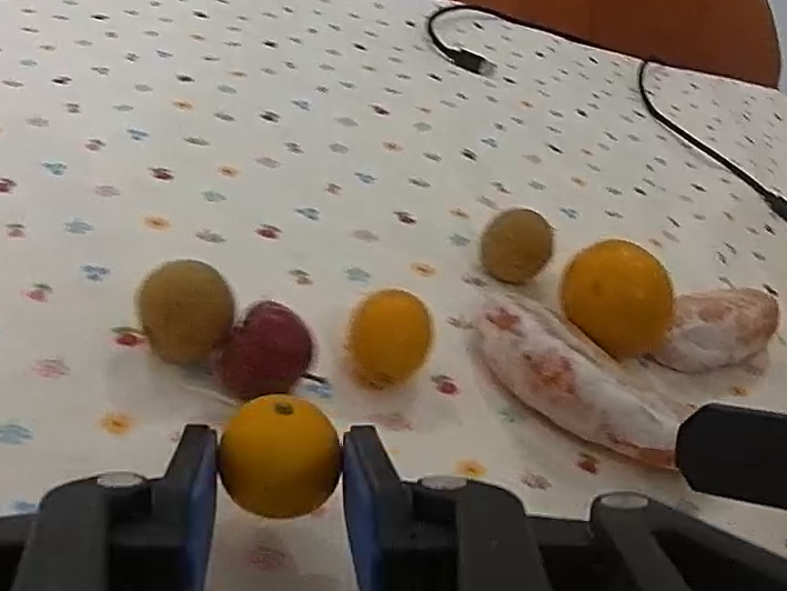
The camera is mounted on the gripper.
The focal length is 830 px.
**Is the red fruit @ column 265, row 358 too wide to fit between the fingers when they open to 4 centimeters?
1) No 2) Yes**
1)

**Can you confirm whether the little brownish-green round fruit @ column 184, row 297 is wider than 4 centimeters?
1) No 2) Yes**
1)

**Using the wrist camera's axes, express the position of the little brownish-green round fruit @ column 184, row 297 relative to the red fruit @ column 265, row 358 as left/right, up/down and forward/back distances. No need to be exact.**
left: 2 centimeters, up: 1 centimeter, forward: 0 centimeters

